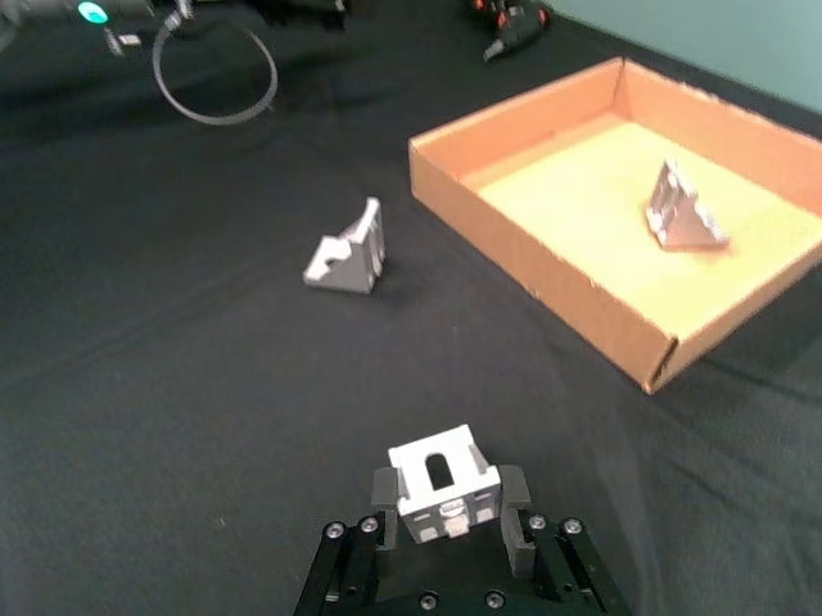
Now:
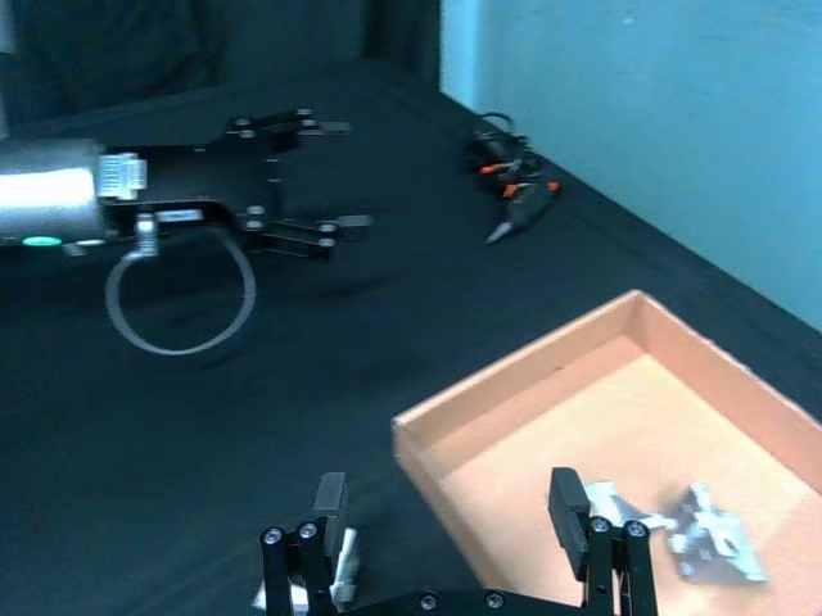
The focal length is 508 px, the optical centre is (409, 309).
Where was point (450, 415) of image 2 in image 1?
[458, 153]
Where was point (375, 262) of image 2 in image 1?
[383, 81]
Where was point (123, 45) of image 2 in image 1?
out of view
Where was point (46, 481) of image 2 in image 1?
[117, 226]
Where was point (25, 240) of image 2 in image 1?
[79, 7]
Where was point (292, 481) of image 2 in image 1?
[325, 214]
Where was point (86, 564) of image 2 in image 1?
[161, 268]
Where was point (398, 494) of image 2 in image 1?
[418, 216]
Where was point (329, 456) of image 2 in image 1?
[355, 198]
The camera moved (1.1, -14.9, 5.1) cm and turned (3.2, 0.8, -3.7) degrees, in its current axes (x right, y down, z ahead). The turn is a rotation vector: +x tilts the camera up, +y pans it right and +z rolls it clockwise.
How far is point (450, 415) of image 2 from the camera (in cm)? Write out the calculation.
Same point in image 1: (458, 153)
Lens distortion: small
With the camera's turn undone = (458, 153) rotated by (-3.2, -0.8, 3.7) degrees = (459, 187)
Parallax in y = 187 − 415 = -228 px
Pixels from centre = 187 − 309 = -122 px
Depth = (focal length × move down − pixels from centre × move ahead) / parallax = (508 × (-14.9) − (-122) × 5.1) / (-228) = (-7569.2 − (-622.2)) / (-228) = -6947 / (-228) = 30.5 cm
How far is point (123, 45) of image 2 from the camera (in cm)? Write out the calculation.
Same point in image 1: out of view, so can't triangulate
Estimated depth ≈ 65.9 cm
